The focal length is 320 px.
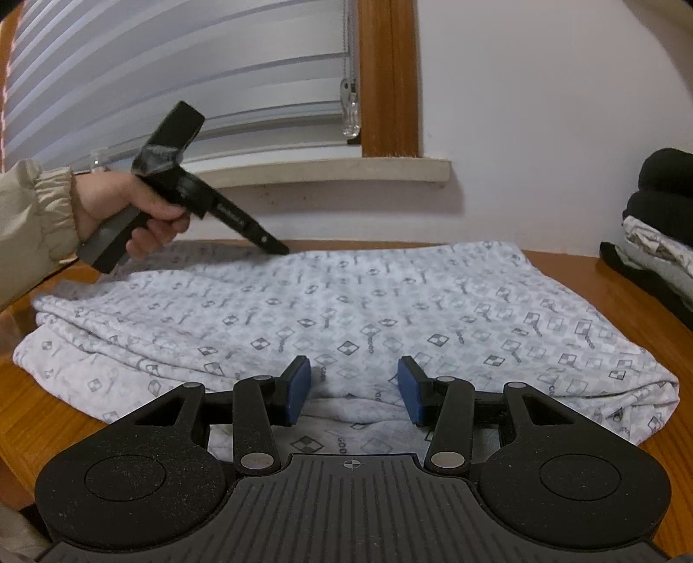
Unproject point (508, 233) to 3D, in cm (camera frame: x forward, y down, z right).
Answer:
(40.3, -7.0, 20.6)

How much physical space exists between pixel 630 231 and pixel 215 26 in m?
0.723

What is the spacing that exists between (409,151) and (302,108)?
0.656 ft

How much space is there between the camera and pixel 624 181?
0.334 metres

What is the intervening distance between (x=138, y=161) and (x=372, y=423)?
26.5 cm

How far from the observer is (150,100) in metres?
0.468

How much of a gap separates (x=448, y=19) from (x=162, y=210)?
1.361 feet

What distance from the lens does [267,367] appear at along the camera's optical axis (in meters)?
0.145

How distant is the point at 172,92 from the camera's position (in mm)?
459

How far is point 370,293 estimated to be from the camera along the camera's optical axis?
9.73 inches

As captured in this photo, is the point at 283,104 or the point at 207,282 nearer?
the point at 207,282

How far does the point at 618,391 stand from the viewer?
121mm

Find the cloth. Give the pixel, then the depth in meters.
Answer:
[346,311], 0.221 meters

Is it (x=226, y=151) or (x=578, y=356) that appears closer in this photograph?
(x=578, y=356)

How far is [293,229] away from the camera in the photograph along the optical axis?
18.12 inches

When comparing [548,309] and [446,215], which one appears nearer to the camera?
[548,309]

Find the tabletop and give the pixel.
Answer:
(51, 412)

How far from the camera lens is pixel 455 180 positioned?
395 millimetres

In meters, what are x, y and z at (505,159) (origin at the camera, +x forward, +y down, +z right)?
(0.374, -0.164, 0.196)

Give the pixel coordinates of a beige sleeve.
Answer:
[30,225]
